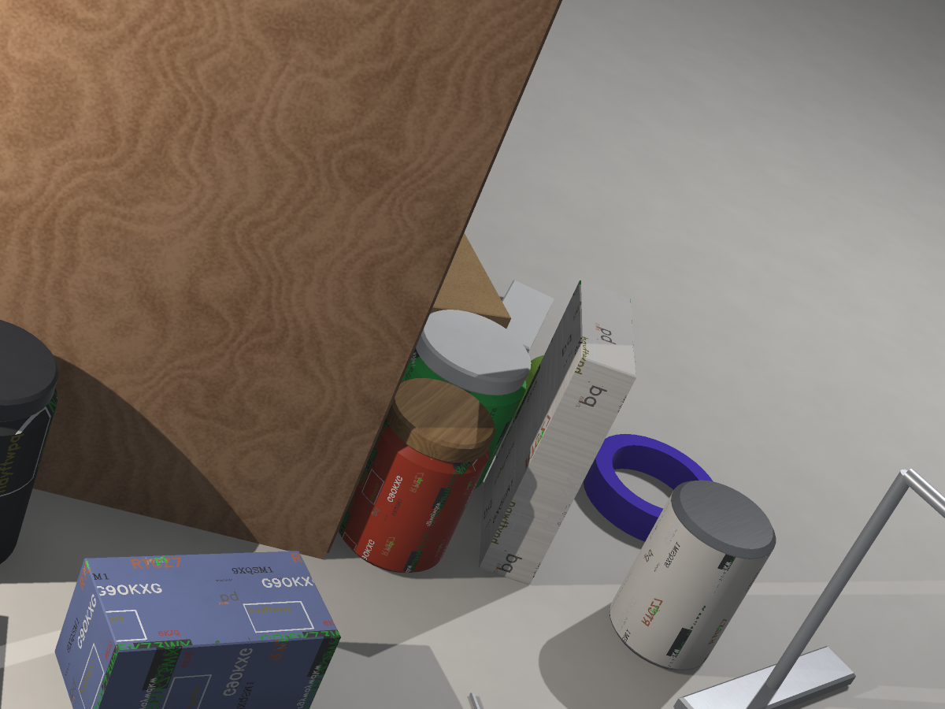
> what is distance of the box at [557, 432] to the camera
(A) 1029 mm
(B) 1629 mm
A
> what is distance of the can at [691, 574] to the camera
(A) 442 mm
(B) 1031 mm
(C) 1576 mm
(D) 675 mm
B
> what is distance of the surface at [554, 209] to the camera
(A) 2536 mm
(B) 1604 mm
B
> what is distance of the surface at [407, 146] to the camera
(A) 519 mm
(B) 882 mm
B
> what is distance of the surface at [327, 569] to the camera
(A) 695 mm
(B) 468 mm
(C) 1533 mm
(D) 1032 mm
D
> what is distance of the surface at [156, 511] to the camera
(A) 2111 mm
(B) 482 mm
(C) 4416 mm
(D) 1009 mm
D
> What margin of depth does the surface at [461, 274] have over the surface at [206, 27]?
(A) 719 mm
(B) 448 mm
(C) 1853 mm
(D) 1155 mm
B
